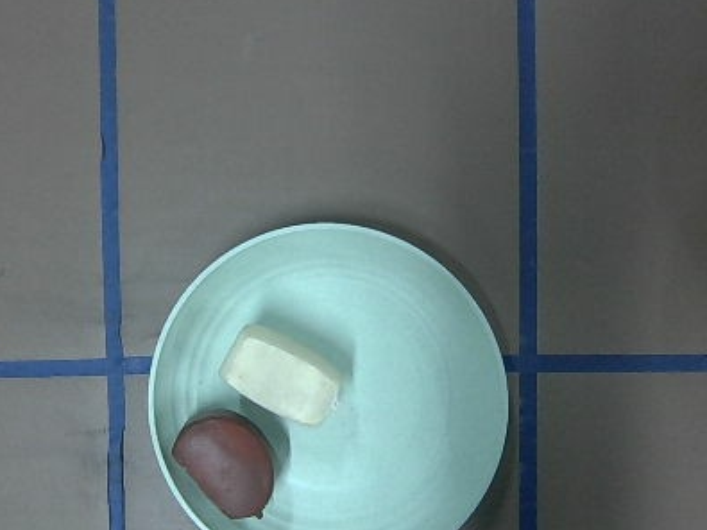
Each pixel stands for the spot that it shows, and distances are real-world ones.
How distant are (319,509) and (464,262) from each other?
0.167m

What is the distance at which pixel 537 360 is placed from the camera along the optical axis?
1.572 ft

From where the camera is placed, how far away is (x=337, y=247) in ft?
1.537

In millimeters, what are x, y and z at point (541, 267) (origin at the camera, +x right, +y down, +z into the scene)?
(108, 2, 478)

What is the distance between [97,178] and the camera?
488 mm

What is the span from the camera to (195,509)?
0.464 meters

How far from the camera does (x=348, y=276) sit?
1.569 feet

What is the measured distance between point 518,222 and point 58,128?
275 mm

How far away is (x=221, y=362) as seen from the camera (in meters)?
0.485

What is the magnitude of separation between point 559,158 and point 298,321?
17.7cm

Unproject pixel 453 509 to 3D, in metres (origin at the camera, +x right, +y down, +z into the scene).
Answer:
(0.056, 0.137, 0.463)

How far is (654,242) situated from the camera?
1.558ft

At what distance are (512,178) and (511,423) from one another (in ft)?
0.465

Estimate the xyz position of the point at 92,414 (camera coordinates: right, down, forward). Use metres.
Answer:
(-0.156, 0.089, 0.491)

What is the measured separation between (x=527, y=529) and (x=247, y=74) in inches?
12.23

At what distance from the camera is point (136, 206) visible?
48.7cm

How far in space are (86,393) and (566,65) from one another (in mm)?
339

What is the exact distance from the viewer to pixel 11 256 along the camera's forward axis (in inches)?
19.32
